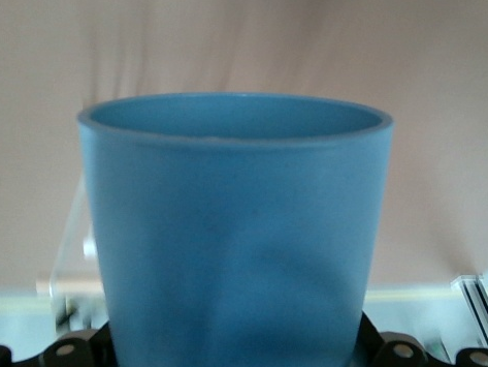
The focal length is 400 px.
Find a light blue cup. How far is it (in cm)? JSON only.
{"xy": [238, 236], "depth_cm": 8.1}
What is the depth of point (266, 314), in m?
0.09
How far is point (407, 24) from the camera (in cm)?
38.7
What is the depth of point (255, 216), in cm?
8.0
